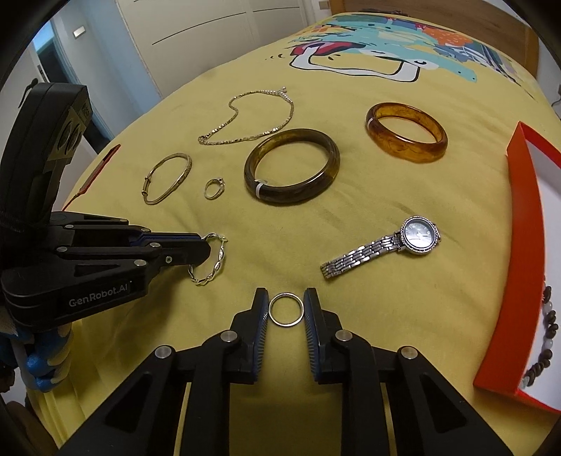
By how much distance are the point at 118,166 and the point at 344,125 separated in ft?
1.23

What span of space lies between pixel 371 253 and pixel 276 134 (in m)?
0.13

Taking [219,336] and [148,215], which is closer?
[219,336]

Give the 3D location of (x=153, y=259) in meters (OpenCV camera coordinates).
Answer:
(-0.078, 0.011, 0.110)

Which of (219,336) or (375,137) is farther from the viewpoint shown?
(375,137)

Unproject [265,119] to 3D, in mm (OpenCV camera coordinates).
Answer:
(-21, -127, 203)

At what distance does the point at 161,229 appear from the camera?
164 mm

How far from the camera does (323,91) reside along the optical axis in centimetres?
21.0

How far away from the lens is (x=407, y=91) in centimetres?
18.1

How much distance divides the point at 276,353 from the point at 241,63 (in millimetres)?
643

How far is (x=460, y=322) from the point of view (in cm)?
7.8

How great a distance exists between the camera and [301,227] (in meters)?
0.13

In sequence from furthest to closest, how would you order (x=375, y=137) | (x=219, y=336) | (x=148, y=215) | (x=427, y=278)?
(x=148, y=215) → (x=375, y=137) → (x=427, y=278) → (x=219, y=336)

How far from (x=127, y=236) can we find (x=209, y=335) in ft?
0.29

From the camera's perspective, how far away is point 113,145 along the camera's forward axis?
42.6 cm

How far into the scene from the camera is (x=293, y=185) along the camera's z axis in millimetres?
138

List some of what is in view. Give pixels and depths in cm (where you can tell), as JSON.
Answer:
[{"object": "small stone ring", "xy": [207, 191]}, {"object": "hoop", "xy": [219, 261]}, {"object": "open red box", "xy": [519, 210]}, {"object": "silver watch", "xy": [419, 236], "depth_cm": 10.7}, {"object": "amber bangle", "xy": [431, 147]}, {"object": "plain silver ring", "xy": [286, 321]}]

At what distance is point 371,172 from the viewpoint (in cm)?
13.7
